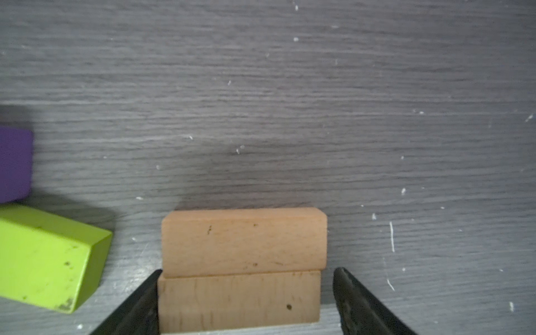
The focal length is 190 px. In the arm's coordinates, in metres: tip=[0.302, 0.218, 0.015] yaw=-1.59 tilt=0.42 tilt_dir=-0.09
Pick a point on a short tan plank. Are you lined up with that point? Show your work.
Short tan plank: pixel (231, 301)
Spot straight below the gripper: (255, 275)
Error right in the picture ≈ -0.011 m
Error up in the picture ≈ -0.006 m
Picture right, in the arm's axes = (cos(yaw), sin(yaw)) = (cos(-1.59), sin(-1.59)) = (-0.019, -1.000)
Picture up, in the arm's axes = (-sin(yaw), cos(yaw)) = (1.000, -0.019)
Move = error right × picture right + error up × picture up = -0.011 × (-0.019, -1.000) + (-0.006) × (1.000, -0.019) = (-0.006, 0.011) m
Goal = tip + move = (0.302, 0.218) + (-0.006, 0.011) = (0.296, 0.229) m
Distance to move = √((-0.006)² + 0.011²) = 0.013 m
Lined up (within 0.02 m)? 0.013 < 0.02, so yes
